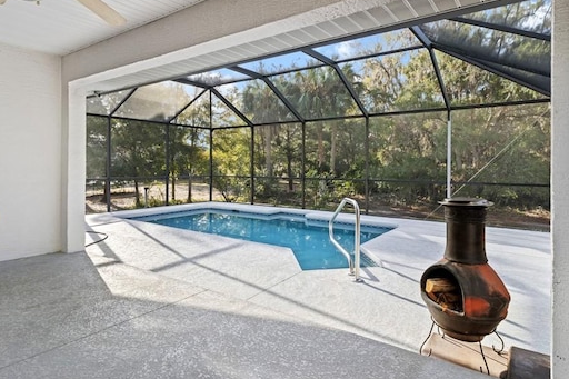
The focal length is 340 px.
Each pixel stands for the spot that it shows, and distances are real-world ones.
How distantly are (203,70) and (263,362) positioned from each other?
483 centimetres

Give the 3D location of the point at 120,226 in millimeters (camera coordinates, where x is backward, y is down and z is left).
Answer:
(-6904, 699, 3157)

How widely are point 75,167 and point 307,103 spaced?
5573mm

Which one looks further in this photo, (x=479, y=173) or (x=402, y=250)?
(x=479, y=173)

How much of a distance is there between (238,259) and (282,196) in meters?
6.17

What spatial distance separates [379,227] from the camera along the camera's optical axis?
7646 millimetres

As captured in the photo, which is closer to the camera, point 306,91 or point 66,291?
point 66,291

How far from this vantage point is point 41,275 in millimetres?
3752

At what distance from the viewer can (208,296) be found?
10.3 feet

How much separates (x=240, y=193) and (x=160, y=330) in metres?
8.84

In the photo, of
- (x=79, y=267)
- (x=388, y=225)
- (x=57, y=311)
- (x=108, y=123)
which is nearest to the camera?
(x=57, y=311)

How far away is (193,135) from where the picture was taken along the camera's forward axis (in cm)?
1082

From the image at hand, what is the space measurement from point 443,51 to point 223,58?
3815 mm

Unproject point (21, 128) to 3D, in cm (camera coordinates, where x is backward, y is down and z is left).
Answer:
(-435, -75, 316)

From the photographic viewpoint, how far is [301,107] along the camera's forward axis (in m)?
8.79

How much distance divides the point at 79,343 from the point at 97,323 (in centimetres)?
28

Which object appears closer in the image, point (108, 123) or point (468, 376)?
point (468, 376)

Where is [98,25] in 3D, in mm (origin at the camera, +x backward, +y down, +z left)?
(-3511, -1663, 1861)

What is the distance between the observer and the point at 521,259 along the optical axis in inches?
167

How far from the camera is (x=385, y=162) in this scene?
10.1m

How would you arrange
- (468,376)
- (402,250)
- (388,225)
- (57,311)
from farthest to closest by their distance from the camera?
(388,225), (402,250), (57,311), (468,376)

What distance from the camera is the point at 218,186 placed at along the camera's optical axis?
11388 mm

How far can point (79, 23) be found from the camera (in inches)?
137
